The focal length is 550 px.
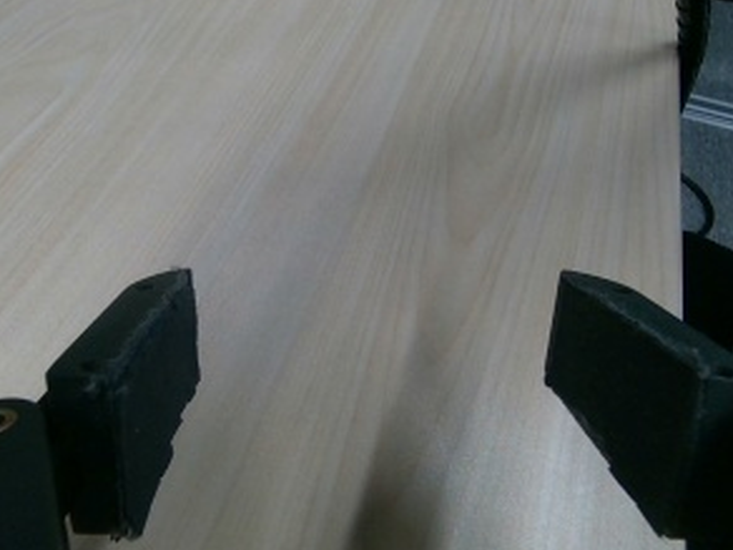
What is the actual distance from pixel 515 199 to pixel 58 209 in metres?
0.153

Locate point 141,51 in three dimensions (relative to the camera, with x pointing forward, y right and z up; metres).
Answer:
(0.218, -0.093, 0.093)

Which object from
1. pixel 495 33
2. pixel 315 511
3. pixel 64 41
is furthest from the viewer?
pixel 495 33

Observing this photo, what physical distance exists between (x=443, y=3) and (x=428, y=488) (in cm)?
21.4

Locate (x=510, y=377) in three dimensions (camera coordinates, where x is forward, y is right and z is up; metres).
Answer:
(0.154, 0.040, -0.029)

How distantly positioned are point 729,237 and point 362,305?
101.7cm

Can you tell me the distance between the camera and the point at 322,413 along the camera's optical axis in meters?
0.144

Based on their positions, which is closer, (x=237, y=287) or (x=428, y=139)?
(x=237, y=287)

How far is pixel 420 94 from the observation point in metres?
0.217

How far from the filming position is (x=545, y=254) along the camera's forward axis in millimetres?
179

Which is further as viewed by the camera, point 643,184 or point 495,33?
point 495,33

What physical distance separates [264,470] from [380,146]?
0.392 feet

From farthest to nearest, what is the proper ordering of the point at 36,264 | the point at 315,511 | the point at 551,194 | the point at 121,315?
the point at 551,194 → the point at 36,264 → the point at 315,511 → the point at 121,315

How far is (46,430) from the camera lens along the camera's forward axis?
6.3cm

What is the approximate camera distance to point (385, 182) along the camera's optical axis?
190 millimetres

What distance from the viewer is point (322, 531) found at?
0.420 ft

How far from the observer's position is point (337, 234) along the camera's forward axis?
17.6 centimetres

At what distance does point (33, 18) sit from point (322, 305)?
7.46 inches

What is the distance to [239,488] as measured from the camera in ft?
0.431

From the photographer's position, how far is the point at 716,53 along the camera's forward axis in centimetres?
124.5

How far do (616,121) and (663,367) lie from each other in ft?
0.557

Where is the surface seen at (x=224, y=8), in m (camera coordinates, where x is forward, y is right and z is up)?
(0.239, -0.064, 0.120)

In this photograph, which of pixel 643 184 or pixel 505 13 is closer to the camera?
pixel 643 184
